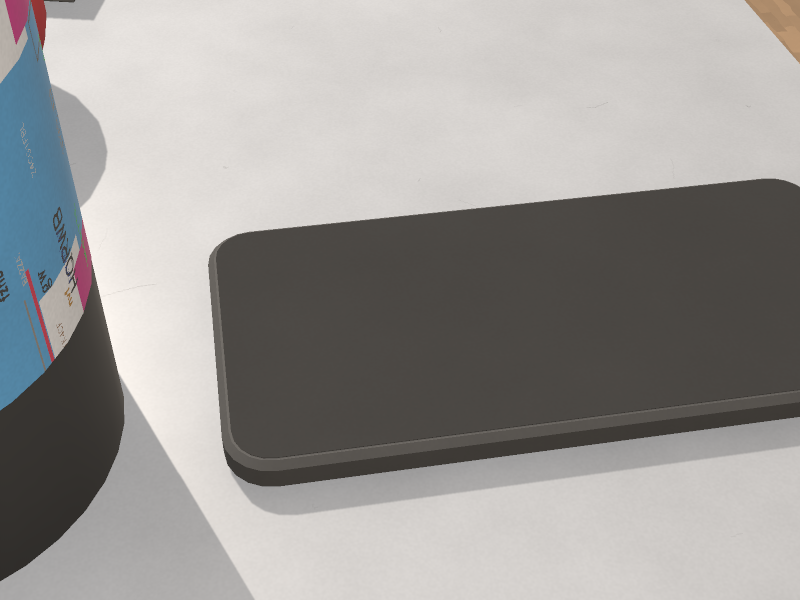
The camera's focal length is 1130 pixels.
For this image, determine the depth of pixel (729, 227). Round it.
Pixel (729, 227) lies at roughly 28cm from the camera.
Estimate, in the real 3D scene, the distance from pixel (71, 287) to pixel (729, 227). Round it.
In the real scene, pixel (71, 287) and pixel (729, 227) are separated by 16cm, point to point.
camera to pixel (38, 335) distance pls
Round it.
The camera is separated from pixel (38, 335) by 19cm.
How far is pixel (770, 210) from where the picture was taken? Round it.
Pixel (770, 210) appears at a camera distance of 28cm.
Estimate how far from the lens pixel (71, 287) is. Round it.
By my estimate, pixel (71, 287) is 20cm from the camera.
Say which is more distant from the camera: pixel (469, 292) or pixel (708, 165).
Given pixel (469, 292) and pixel (708, 165), the farther one from the lens is pixel (708, 165).
